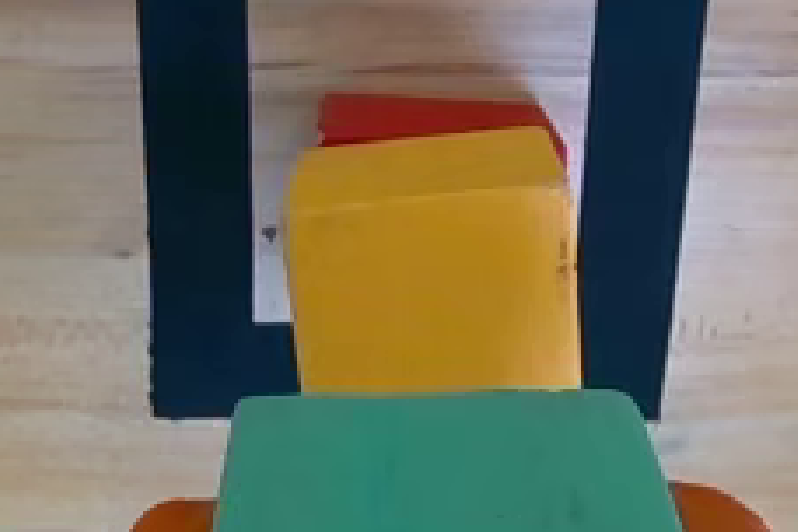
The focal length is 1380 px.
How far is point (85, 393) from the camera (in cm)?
27.7
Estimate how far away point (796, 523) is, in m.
0.287
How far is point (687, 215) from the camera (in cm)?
26.1
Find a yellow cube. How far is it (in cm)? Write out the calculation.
Pixel: (428, 246)
Opposite edges: (288, 269), (575, 255)
Span in the image = √((575 - 288)² + (269 - 255)²) = 287 px
True span ≈ 3.8 cm
Distance = focal length × true span / span in the image = 1380 × 3.8 / 287 = 18.3 cm
